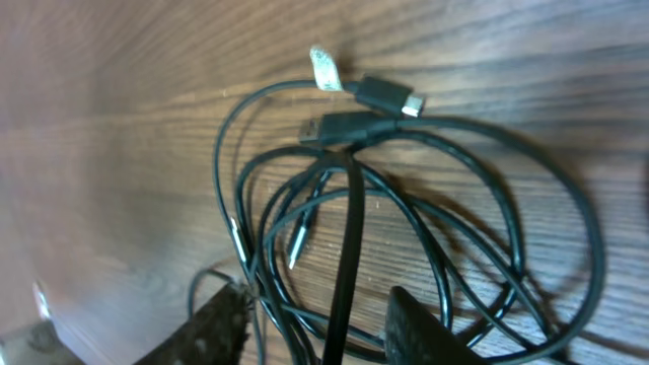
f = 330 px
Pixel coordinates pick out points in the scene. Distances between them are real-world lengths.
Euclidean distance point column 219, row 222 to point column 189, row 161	0.05m
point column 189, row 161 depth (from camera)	0.25m
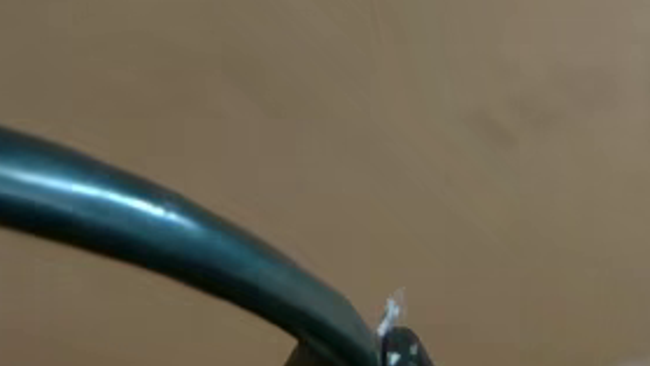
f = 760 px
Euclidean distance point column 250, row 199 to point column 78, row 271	0.11m
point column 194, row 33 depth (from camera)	0.28m
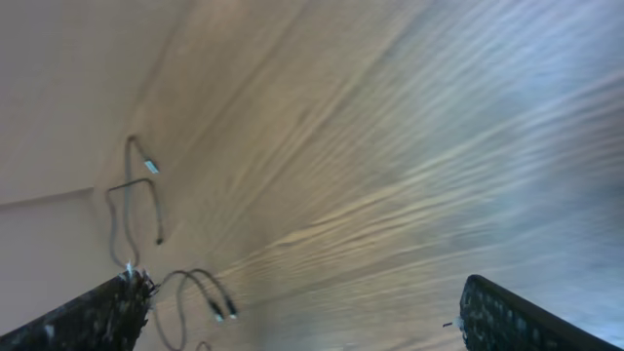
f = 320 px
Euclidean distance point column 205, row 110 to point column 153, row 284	0.51m
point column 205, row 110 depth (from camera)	0.51m
